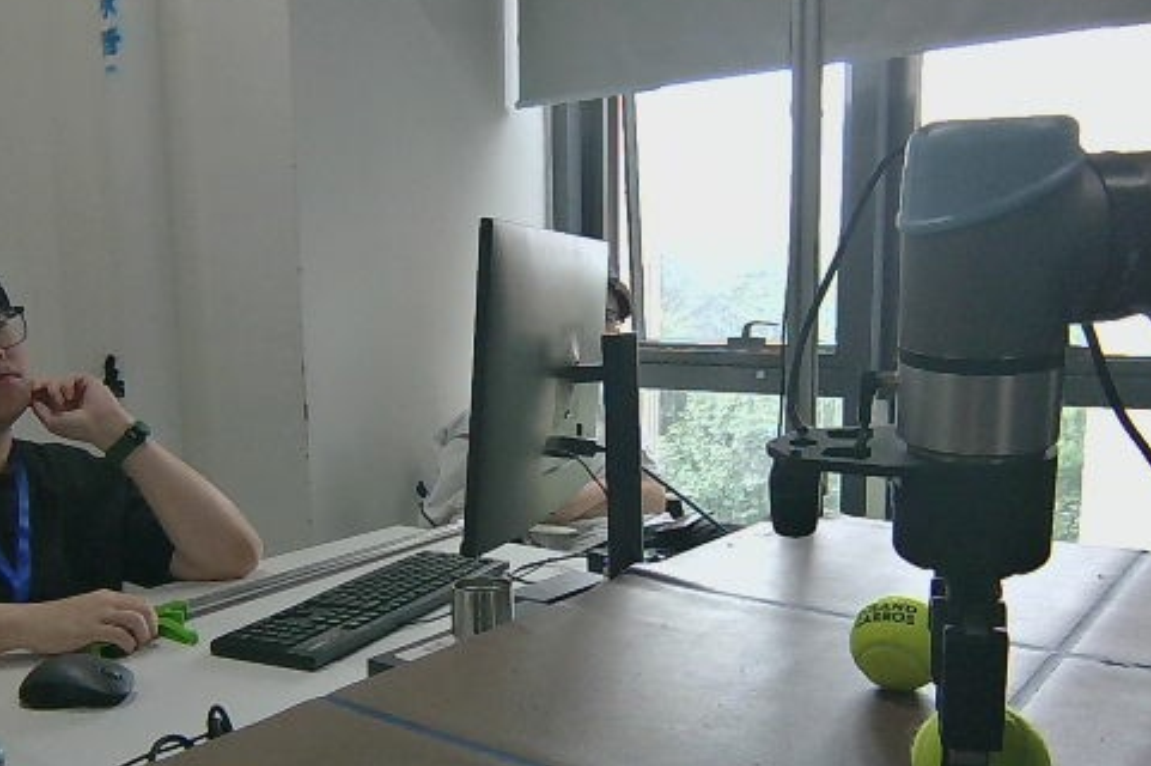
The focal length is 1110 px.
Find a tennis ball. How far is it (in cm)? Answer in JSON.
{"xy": [891, 630], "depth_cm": 76.0}
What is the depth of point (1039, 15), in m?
2.215
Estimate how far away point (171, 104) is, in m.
2.439
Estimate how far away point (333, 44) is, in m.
2.345
